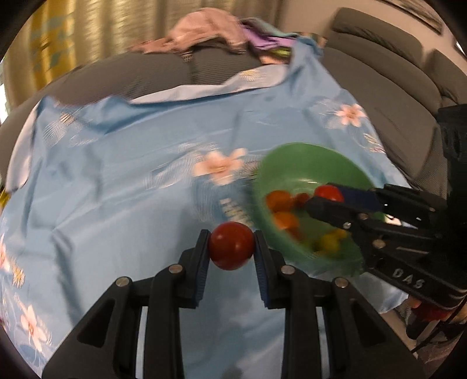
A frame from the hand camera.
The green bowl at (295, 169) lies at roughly 29.5 cm from the camera.
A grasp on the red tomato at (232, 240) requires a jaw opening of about 2.8 cm.
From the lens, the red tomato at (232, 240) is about 10.0 cm away.
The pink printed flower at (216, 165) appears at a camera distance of 30.8 cm.
